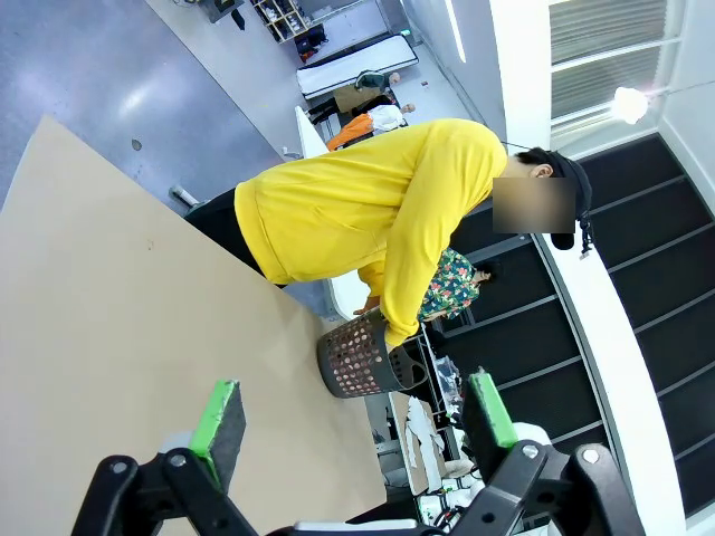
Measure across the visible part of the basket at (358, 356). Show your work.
Real size: about 20.9 cm
Edge pixels: (349, 321), (382, 392)
Apparent size = sqrt((382 - 349)^2 + (392 - 321)^2) = 78 px
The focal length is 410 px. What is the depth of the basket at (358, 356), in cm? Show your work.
Distance from the camera = focal length * real size / apparent size = 410 * 20.9 / 78 = 109.9 cm
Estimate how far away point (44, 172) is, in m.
0.403
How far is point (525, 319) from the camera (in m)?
4.453
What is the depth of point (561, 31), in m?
3.147
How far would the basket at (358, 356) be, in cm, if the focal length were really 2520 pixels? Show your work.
Distance from the camera = focal length * real size / apparent size = 2520 * 20.9 / 78 = 675.2 cm
